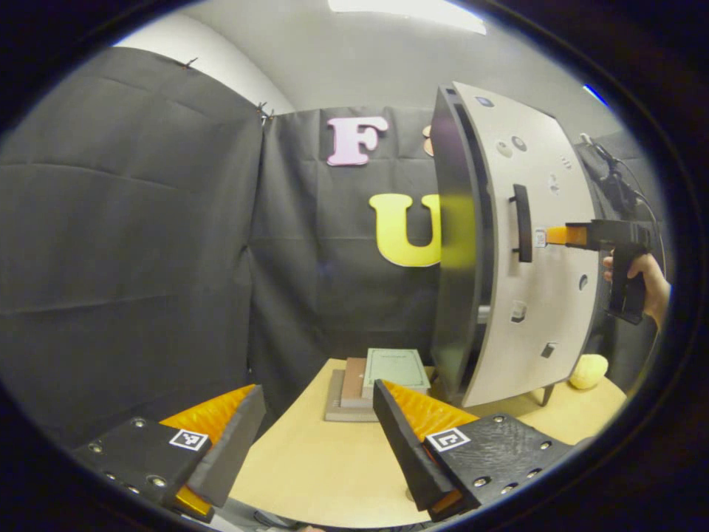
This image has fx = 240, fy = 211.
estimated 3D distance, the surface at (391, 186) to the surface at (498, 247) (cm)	57.5
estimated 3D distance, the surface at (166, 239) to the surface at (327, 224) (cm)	57.1
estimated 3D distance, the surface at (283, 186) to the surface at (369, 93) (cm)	188.5
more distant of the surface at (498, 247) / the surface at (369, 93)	surface at (369, 93)
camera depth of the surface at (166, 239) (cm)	55.1
